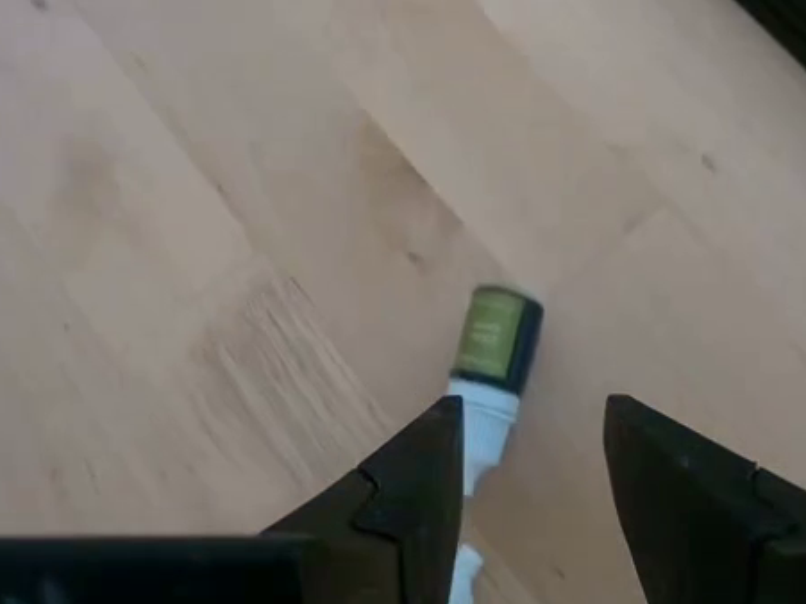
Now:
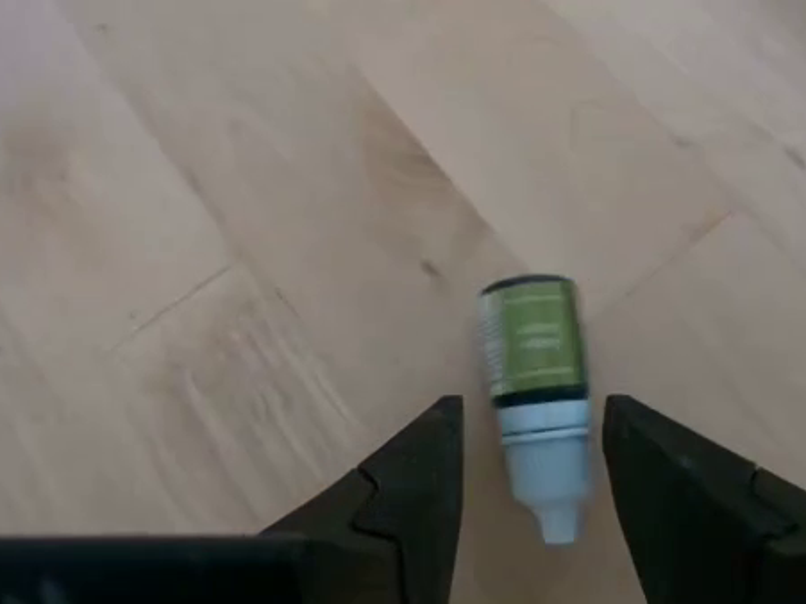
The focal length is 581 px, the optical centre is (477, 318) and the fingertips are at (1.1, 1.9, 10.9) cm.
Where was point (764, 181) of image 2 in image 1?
[682, 182]
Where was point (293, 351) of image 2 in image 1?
[306, 325]
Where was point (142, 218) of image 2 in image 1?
[179, 220]
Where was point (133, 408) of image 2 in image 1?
[178, 372]
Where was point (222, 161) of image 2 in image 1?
[243, 173]
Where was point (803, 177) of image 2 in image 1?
[714, 180]
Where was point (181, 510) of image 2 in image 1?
[221, 452]
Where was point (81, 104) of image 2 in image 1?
[125, 127]
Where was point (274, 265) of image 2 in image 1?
[288, 256]
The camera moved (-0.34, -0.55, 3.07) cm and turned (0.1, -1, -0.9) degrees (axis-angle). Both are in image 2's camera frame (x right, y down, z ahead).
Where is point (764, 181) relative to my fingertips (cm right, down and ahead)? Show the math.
Match in image 1: (682, 182)
Lens distortion: small
Corrected for the turn = (682, 182) rotated by (-0.1, 1, 0.9) degrees = (696, 186)
Parallax in x = 696 - 764 = -68 px
Pixels from centre = 696 - 477 = 219 px
Depth = (focal length · move right - pixels from centre · move ahead) / parallax = (581 · (-0.34) - 219 · 3.07) / (-68) = (-197.54 - 672.33) / (-68) = -869.87 / (-68) = 12.8 cm
Right of the camera = (x - centre x) · depth / focal length = (764 - 477) · 12.8 / 581 = 6.3 cm
Down from the camera = (y - centre y) · depth / focal length = (181 - 318) · 12.8 / 581 = -3.0 cm
From the fingertips = (right, down, depth) - fingertips = (6.3, -3.0, 12.8) - (1.1, 1.9, 10.9) = (5.2, -4.9, 1.9) cm
Between the fingers? no
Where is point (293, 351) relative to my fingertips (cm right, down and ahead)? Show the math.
Match in image 1: (306, 325)
Lens distortion: small
Corrected for the turn = (306, 325) rotated by (-0.1, 1, 0.9) degrees = (317, 323)
Parallax in y = 323 - 351 = -28 px
Pixels from centre = 323 - 318 = 5 px
Depth = (focal length · move down - pixels from centre · move ahead) / parallax = (581 · (-0.55) - 5 · 3.07) / (-28) = (-319.55 - 15.35) / (-28) = -334.9 / (-28) = 12.0 cm
Right of the camera = (x - centre x) · depth / focal length = (293 - 477) · 12.0 / 581 = -3.8 cm
Down from the camera = (y - centre y) · depth / focal length = (351 - 318) · 12.0 / 581 = 0.7 cm
From the fingertips = (right, down, depth) - fingertips = (-3.8, 0.7, 12.0) - (1.1, 1.9, 10.9) = (-4.9, -1.2, 1.1) cm
Between the fingers? maybe
